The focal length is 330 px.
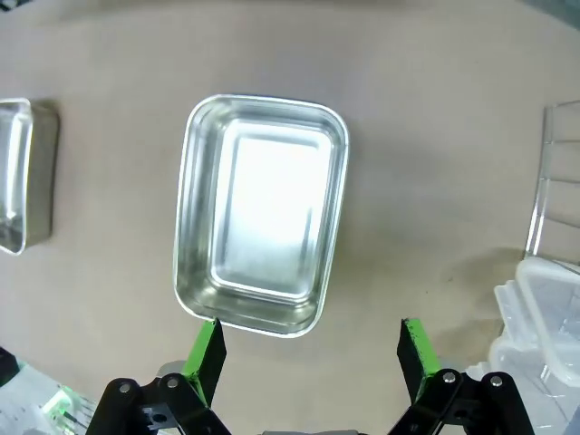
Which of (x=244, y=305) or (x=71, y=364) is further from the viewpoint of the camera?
(x=71, y=364)

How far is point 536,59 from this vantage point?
0.772 feet

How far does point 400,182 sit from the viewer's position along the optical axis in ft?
0.915

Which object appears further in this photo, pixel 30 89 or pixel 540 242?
pixel 30 89

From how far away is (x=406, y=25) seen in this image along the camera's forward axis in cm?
25.3

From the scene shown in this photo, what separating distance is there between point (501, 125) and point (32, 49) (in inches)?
23.18

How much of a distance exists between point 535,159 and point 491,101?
2.85 inches

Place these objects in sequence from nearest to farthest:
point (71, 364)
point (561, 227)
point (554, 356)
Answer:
point (554, 356) < point (561, 227) < point (71, 364)

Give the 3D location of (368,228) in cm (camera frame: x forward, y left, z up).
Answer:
(29.0, -7.0, -0.2)

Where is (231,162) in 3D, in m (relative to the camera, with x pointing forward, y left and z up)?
(0.295, 0.054, 0.059)

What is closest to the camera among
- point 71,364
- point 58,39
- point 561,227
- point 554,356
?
point 554,356

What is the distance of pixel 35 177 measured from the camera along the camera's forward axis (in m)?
0.297

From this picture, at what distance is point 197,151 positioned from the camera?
0.256 m

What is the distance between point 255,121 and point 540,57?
0.305 meters

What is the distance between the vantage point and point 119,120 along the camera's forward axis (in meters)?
0.307

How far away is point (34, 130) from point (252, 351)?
0.349m

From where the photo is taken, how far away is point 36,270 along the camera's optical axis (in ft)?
1.181

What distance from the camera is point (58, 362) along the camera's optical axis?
385mm

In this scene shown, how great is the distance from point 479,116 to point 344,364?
279 mm

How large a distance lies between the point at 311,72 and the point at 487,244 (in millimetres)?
231

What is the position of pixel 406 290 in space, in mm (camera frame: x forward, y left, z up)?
(294, -110, -60)

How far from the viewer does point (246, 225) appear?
0.996ft

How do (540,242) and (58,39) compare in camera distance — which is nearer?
(540,242)
